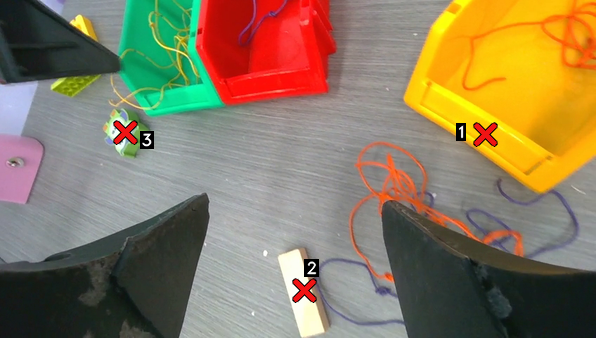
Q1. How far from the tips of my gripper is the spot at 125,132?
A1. ~14.3 in.

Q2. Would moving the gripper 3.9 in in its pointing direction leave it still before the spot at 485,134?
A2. No.

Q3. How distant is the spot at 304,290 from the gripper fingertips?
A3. ~6.2 in.

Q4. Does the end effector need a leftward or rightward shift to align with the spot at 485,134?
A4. Right.

